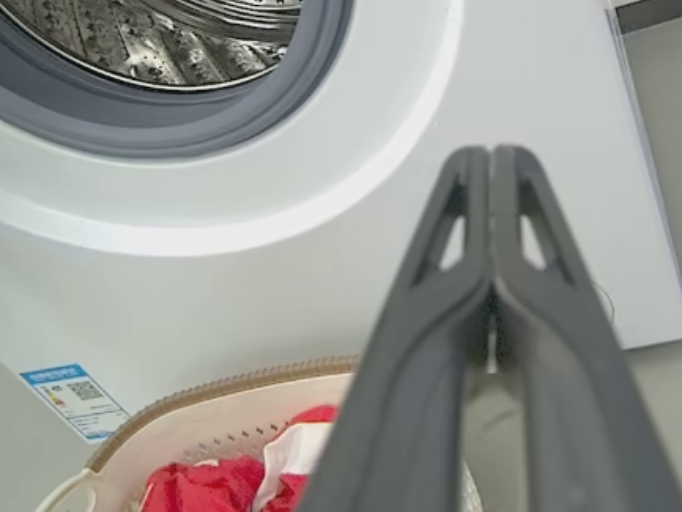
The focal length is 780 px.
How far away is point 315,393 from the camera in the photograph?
0.648m

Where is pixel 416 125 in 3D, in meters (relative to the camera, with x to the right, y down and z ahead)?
(0.051, -0.091, 0.536)

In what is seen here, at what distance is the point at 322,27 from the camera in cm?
51.1

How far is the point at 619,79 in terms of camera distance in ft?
1.560

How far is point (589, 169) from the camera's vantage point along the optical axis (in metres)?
0.530

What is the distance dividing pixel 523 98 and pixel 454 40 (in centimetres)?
6.2

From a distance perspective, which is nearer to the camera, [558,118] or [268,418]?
[558,118]

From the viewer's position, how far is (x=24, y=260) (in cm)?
69.8

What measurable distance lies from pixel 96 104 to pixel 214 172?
0.110 meters

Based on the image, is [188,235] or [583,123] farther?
[188,235]

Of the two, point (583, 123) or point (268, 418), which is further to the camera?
point (268, 418)

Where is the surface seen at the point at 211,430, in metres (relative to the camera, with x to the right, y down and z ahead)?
(-0.101, 0.138, 0.686)

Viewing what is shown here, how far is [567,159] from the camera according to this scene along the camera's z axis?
526 millimetres

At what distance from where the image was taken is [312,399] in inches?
25.62

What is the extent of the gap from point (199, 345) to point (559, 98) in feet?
1.318

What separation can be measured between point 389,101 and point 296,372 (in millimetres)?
230

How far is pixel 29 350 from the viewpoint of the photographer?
2.575 feet

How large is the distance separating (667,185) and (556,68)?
1.370ft

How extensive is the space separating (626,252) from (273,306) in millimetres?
294

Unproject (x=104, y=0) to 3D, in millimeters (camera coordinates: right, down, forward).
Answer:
(-270, -293, 909)

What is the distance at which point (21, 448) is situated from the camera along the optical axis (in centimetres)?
99.6
